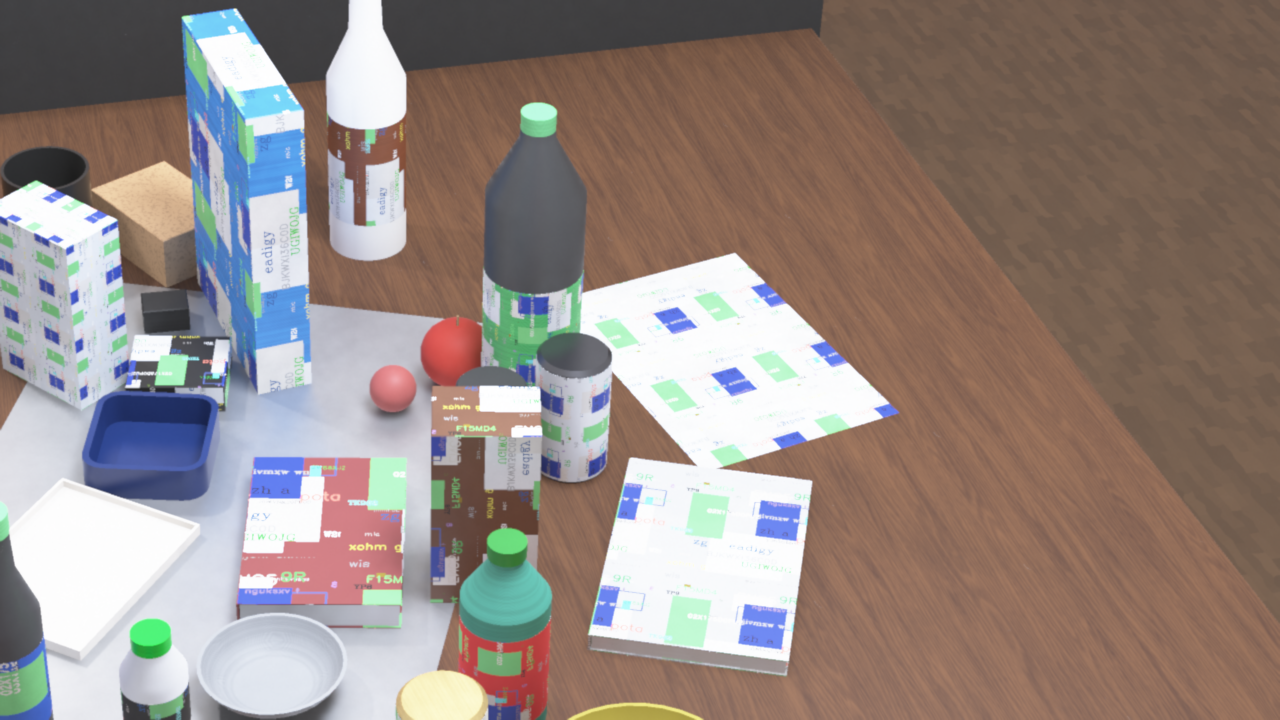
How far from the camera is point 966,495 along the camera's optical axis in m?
2.17

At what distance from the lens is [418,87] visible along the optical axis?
271.9cm

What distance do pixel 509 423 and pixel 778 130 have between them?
0.85 meters

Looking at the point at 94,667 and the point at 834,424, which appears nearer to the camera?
the point at 94,667

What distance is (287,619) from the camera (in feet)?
6.41

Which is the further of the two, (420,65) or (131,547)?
(420,65)

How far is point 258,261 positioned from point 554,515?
34.5cm

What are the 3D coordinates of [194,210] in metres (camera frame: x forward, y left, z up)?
(2.328, 0.424, 0.142)

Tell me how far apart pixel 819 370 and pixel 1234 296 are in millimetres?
1459

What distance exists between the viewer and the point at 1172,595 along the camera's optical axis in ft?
6.81

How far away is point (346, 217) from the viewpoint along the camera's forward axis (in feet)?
7.89

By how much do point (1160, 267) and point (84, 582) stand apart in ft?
6.80

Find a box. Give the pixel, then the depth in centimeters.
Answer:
(153,221), 236.5 centimeters

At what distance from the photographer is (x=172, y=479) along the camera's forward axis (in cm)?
209.3

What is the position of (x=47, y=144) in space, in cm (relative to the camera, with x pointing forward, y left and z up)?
(257.7, 62.4, 22.7)

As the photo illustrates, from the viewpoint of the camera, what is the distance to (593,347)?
211.6 cm

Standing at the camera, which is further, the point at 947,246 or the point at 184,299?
the point at 947,246

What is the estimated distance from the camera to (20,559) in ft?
6.66
